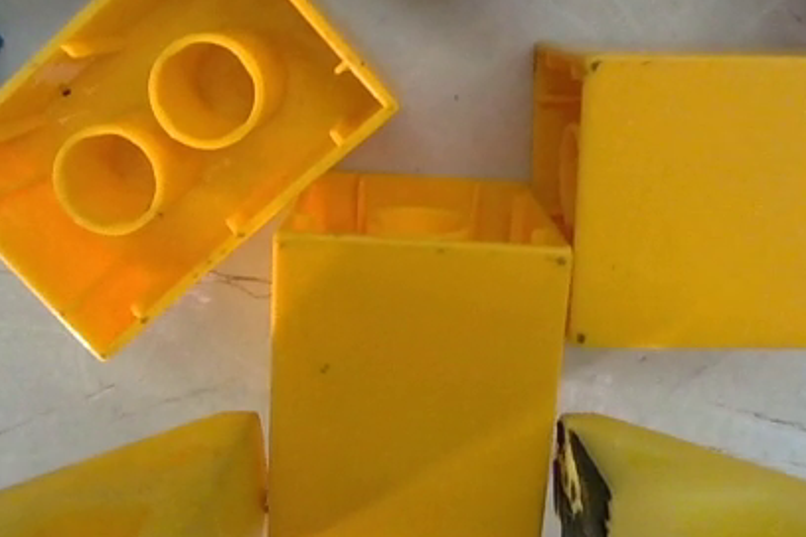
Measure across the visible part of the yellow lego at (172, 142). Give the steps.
Actual span ~ 3.1 cm
Endpoints: (63, 29), (255, 228)
Span in the image = sqrt((255 - 63)**2 + (228 - 29)**2) = 277 px
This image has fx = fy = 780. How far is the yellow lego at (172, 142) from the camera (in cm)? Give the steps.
Depth = focal length * actual span / span in the image = 780 * 3.1 / 277 = 8.7 cm
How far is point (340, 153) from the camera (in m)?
0.087
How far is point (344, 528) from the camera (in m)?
0.087
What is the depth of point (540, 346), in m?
0.083
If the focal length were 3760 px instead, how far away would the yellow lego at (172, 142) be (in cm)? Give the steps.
Depth = focal length * actual span / span in the image = 3760 * 3.1 / 277 = 42.1 cm
